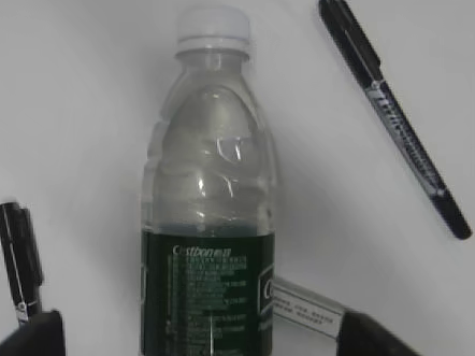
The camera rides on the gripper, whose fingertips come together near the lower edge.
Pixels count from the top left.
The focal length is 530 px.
Question: Measured only along the gripper's pointing direction, how far away from the fingertips is the bottle seen at (207, 180)?
[A] 102 mm
[B] 162 mm
Answer: A

Question: Lateral offset, tool tip to the bottle seen at (207, 180)?
Answer: right by 5 mm

Question: The pen seen at (358, 53) is to the right of the end effector, true?
[A] No
[B] Yes
Answer: B

Question: Tell me how much farther the gripper must advance to line up with the pen seen at (358, 53).
[A] 166 mm
[B] 94 mm
[C] 54 mm
[D] 31 mm
Answer: A

Question: The pen seen at (358, 53): does the gripper go up or down in its camera picture to point straight at it?
[A] up
[B] down
Answer: A

